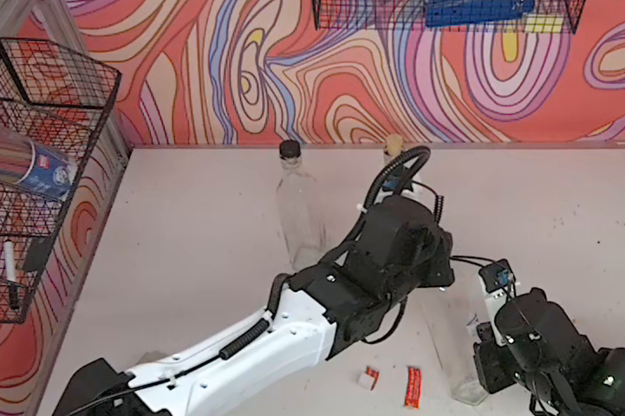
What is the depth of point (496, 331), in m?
0.636
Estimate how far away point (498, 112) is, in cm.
121.9
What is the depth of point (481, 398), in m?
0.883
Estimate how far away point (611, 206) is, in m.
1.138
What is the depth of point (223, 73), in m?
1.141
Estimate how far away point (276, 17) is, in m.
1.058
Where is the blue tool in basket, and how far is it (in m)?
(486, 4), 0.828 m
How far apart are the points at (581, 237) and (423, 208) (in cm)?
54.8
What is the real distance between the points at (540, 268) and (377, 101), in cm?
43.2
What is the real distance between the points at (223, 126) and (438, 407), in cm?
67.7
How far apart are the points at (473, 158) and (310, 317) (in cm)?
75.3
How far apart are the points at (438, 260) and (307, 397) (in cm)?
32.9
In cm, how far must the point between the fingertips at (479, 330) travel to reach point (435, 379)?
13.7
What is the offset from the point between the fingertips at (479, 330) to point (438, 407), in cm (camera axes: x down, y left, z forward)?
12.2, 5.1, 6.6
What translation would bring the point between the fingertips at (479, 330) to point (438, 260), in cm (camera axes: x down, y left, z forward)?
-10.1, 6.1, -9.7
